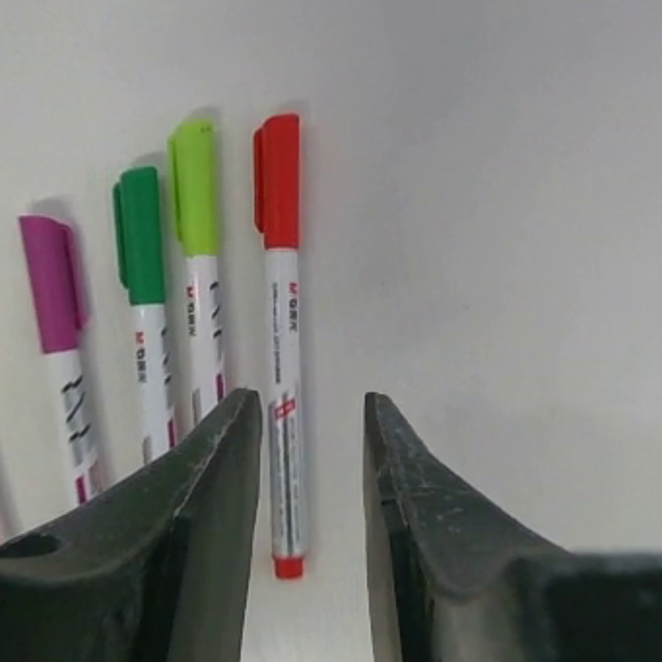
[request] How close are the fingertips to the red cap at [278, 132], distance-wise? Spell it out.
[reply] eleven centimetres
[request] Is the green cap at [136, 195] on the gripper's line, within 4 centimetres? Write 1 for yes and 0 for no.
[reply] 0
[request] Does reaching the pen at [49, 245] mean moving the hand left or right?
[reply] left
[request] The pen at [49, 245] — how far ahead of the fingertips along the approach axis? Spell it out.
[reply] eight centimetres
